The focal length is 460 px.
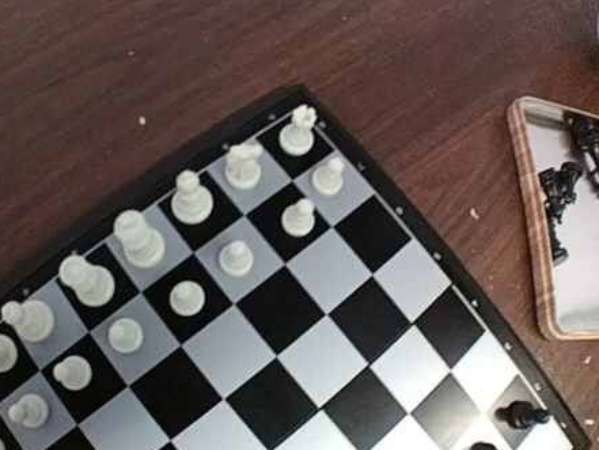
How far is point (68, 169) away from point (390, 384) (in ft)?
0.680

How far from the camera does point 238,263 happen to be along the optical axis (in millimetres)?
212

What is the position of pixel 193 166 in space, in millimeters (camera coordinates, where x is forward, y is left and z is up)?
(229, 54, 30)

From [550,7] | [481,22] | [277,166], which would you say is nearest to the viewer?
[277,166]

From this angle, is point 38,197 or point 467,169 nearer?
point 38,197

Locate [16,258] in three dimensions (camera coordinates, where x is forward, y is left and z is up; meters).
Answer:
(0.213, 0.151, -0.017)

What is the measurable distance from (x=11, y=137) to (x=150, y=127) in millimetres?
88

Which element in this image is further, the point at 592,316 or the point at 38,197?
the point at 592,316

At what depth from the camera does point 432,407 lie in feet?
0.691

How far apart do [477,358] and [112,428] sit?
18.6 centimetres

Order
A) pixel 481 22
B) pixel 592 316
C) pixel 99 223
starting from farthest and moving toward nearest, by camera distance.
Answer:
pixel 481 22 → pixel 592 316 → pixel 99 223

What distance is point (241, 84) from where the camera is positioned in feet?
0.888

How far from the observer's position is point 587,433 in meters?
0.237

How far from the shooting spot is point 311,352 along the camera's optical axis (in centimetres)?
20.9

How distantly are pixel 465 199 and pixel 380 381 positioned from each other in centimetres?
12.7

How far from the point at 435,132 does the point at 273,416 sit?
19.8 centimetres

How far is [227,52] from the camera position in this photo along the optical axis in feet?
0.910

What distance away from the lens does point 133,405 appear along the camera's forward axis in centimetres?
18.7

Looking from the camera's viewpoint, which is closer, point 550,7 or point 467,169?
point 467,169

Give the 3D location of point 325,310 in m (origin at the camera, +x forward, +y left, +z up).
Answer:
(0.217, -0.013, -0.041)

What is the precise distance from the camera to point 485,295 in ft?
0.776

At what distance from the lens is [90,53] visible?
26.2 cm

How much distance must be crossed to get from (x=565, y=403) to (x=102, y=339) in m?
0.256
